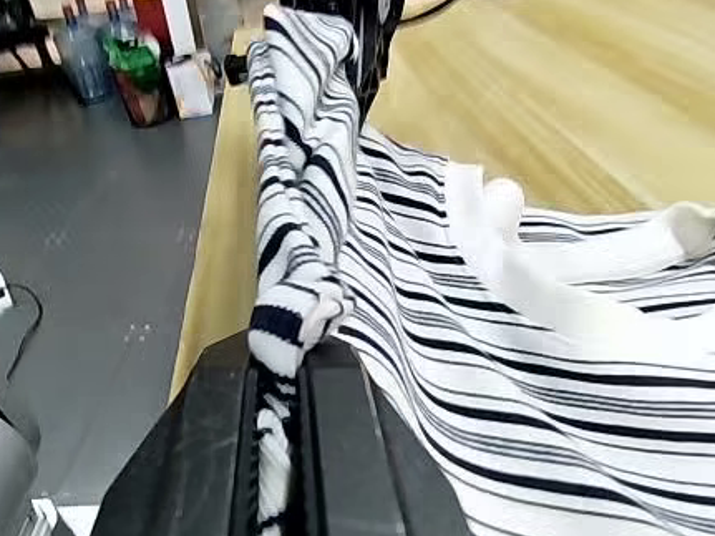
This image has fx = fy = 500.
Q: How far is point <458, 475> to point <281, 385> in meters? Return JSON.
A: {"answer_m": 0.094}
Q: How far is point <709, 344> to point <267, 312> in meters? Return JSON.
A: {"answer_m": 0.174}
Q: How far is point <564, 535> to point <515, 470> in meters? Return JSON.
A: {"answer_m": 0.020}
